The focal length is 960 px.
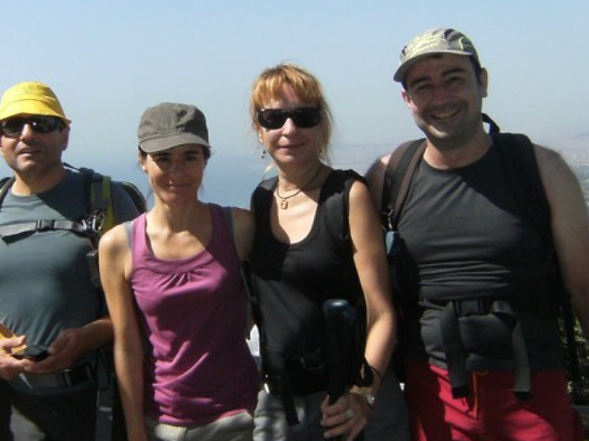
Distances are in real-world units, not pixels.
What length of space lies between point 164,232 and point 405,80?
84 centimetres

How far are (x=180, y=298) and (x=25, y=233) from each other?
22.7 inches

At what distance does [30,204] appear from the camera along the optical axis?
297cm

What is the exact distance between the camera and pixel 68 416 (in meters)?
2.95

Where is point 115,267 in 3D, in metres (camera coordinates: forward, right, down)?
(2.76, -0.52, 0.14)

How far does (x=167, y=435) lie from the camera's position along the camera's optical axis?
273cm

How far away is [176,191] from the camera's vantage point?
276 cm

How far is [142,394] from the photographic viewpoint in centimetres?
275

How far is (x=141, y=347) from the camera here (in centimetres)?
276

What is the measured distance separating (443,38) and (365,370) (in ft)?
3.22

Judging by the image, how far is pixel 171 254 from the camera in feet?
9.00

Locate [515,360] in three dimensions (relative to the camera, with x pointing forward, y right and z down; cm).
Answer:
(259, 59, 37)

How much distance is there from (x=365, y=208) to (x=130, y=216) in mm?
807

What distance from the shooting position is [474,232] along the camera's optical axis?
2.68 meters

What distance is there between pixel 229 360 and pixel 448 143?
89 centimetres

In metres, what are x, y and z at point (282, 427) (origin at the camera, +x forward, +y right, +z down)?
(2.70, -0.04, 0.58)

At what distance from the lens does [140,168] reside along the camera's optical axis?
2.87 metres

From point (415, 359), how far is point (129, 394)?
0.82 m
